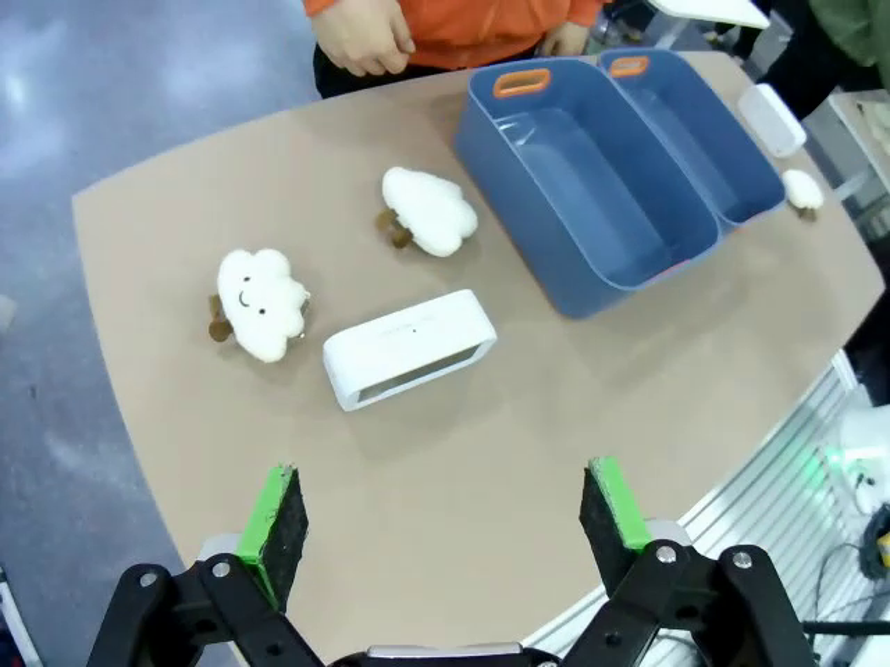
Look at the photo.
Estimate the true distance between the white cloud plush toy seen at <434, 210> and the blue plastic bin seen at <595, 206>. approx 21.1 cm
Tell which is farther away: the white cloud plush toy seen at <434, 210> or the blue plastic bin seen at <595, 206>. The blue plastic bin is further away.
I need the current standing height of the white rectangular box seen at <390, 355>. I'd say 7.3 cm.
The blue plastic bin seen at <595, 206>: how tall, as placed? It stands 9.6 cm high.
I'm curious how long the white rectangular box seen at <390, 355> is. It measures roughly 13.5 cm.
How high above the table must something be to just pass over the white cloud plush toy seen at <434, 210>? Its top is 4.0 cm up.
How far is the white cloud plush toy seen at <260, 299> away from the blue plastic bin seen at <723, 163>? Somewhere around 65.1 cm.
